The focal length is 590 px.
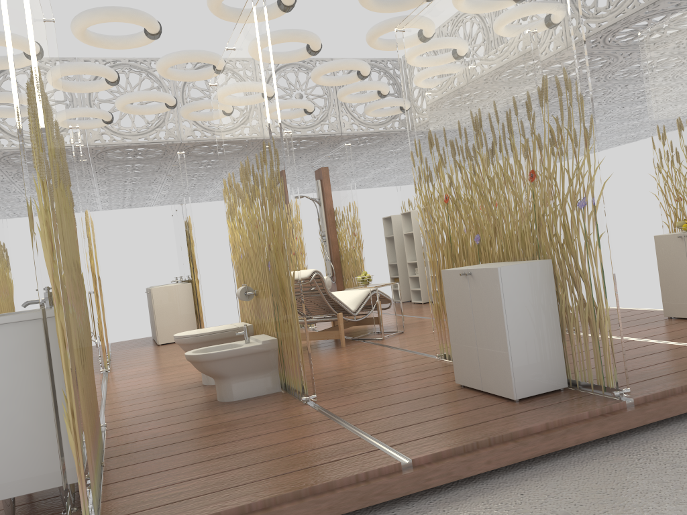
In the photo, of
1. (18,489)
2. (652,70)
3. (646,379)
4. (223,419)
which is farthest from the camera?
(652,70)

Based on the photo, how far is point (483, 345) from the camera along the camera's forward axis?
3368 mm

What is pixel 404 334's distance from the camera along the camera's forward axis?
6.20 metres

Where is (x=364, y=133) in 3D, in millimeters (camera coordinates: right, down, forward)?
(338, -1989, 9507)

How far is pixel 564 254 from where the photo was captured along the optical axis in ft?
10.5

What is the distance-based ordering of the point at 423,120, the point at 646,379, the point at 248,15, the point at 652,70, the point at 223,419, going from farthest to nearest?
the point at 652,70 → the point at 423,120 → the point at 248,15 → the point at 223,419 → the point at 646,379

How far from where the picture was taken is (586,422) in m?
2.79

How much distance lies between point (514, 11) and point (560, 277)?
1.51m

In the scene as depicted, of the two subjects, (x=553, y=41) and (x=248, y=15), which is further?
(x=248, y=15)

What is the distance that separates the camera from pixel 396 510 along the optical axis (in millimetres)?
2420

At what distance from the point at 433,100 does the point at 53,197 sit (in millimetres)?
2874

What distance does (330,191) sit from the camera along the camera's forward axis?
9.84 metres

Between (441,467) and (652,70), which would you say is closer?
(441,467)

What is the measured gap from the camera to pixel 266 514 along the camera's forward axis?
223 centimetres

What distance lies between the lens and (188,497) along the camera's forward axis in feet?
7.87

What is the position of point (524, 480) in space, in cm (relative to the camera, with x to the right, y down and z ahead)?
(78, 96, 256)

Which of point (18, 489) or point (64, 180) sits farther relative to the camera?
point (64, 180)

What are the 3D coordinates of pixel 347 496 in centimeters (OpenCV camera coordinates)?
(1, 95, 235)

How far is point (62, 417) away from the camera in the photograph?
2110mm

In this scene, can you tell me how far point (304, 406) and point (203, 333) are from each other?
1362 millimetres

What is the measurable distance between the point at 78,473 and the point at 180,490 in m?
0.51

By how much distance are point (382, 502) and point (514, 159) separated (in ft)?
6.75

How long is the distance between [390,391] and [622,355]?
1393 millimetres
